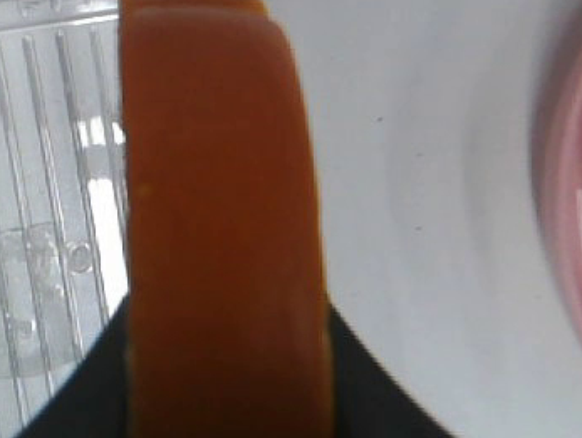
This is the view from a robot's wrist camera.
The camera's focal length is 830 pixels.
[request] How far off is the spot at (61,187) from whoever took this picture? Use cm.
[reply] Somewhere near 27.9 cm.
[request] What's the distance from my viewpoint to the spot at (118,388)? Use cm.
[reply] Depth: 9.0 cm.
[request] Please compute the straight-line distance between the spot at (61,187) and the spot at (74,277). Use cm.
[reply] About 3.2 cm, straight-line.
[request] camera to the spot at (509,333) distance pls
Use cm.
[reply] Maybe 30.4 cm.
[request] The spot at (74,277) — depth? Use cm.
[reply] 28.6 cm or so.
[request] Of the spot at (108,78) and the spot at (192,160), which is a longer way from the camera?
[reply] The spot at (108,78) sits farther back.
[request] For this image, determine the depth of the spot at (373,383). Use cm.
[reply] 9.3 cm.
